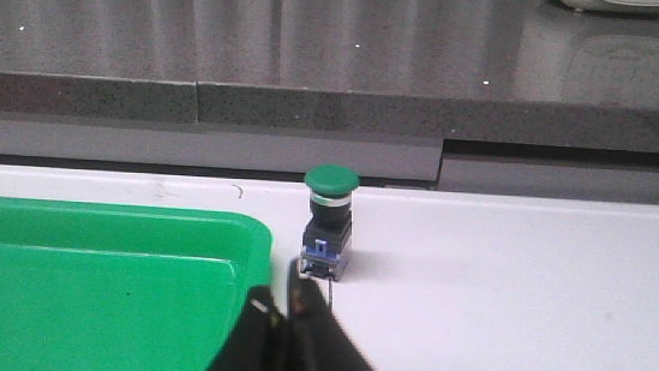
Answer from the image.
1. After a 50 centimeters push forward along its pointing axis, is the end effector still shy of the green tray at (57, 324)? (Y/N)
N
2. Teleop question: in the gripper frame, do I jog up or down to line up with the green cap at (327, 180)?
Shift down.
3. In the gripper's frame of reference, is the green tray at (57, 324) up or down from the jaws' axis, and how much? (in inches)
It's 5.9 inches down in the gripper's frame.
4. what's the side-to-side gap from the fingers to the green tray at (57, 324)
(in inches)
Around 5.5 inches to the left.
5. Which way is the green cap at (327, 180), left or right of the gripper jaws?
Right, that's it.
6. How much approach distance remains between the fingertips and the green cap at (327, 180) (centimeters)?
It's 27.8 centimeters.
